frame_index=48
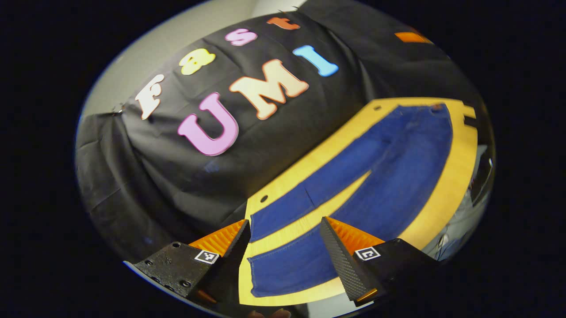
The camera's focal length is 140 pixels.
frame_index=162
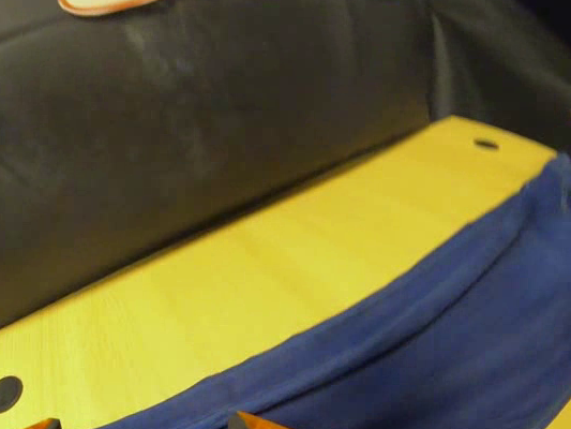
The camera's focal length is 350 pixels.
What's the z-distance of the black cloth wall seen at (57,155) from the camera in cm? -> 27.7
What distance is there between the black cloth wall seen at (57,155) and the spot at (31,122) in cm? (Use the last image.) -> 4.8
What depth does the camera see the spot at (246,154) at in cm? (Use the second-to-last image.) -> 71.9
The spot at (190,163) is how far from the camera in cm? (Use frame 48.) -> 67.2
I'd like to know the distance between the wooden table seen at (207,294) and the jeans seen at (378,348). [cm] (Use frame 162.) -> 18.2
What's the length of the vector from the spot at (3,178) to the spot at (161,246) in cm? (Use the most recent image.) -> 21.2
